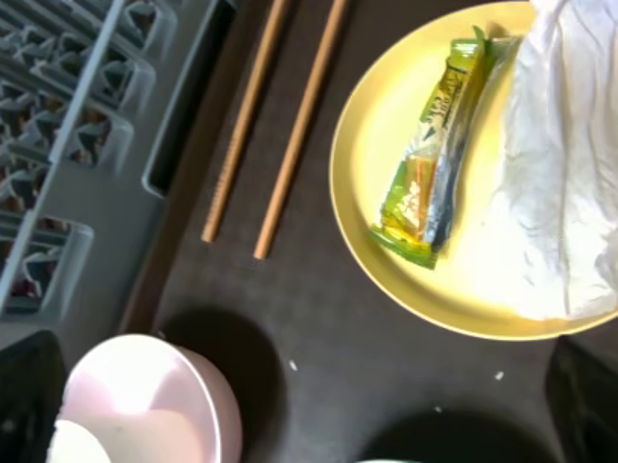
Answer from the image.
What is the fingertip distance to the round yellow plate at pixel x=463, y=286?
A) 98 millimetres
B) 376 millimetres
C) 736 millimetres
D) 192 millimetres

D)

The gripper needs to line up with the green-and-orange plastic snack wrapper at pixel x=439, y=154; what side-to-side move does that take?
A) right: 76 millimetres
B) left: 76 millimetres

A)

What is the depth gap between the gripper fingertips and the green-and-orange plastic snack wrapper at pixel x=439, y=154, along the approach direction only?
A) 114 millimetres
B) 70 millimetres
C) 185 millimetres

C)

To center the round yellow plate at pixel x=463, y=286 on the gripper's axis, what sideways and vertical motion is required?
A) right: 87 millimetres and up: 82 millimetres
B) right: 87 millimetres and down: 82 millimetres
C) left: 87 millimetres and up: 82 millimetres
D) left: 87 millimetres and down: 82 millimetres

B)

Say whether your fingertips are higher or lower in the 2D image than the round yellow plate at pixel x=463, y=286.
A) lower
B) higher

A)

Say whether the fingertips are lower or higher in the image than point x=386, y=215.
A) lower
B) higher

A)

